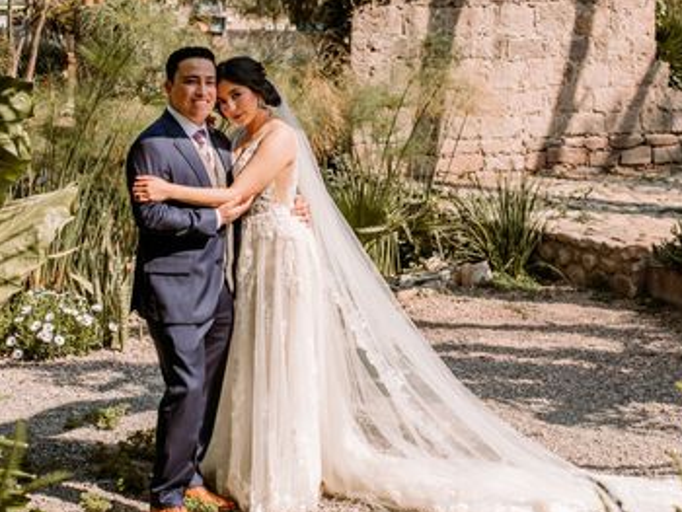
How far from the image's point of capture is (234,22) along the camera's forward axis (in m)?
42.0

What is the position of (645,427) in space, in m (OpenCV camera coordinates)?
(1.67, 0.94, 6.23)

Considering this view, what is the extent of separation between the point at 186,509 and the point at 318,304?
1029 mm

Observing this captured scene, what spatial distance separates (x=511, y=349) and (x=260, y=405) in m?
3.67

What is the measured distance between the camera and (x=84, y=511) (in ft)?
15.6

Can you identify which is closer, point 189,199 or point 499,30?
point 189,199

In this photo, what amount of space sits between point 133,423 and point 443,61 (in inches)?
322

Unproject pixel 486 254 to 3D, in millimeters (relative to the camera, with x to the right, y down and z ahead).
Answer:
(1375, -21, 10682)

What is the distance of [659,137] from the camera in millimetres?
16875

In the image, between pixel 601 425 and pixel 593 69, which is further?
pixel 593 69

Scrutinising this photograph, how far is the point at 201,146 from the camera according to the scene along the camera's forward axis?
15.9 feet

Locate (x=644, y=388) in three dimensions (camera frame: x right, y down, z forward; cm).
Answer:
(189, 82, 707)

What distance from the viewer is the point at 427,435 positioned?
5.13m

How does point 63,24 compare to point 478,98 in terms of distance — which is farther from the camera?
point 63,24

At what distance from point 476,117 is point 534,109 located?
1372mm

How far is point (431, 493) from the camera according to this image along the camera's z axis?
15.7 feet

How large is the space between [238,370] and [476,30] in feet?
37.4

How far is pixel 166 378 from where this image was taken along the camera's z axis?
4751mm

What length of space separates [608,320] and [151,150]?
537 centimetres

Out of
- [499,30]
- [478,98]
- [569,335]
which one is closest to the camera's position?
[569,335]

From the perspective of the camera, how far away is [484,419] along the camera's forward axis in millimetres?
5160

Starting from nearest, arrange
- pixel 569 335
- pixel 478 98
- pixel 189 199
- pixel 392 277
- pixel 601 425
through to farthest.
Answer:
pixel 189 199 → pixel 601 425 → pixel 569 335 → pixel 392 277 → pixel 478 98

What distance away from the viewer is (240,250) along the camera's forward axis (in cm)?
499
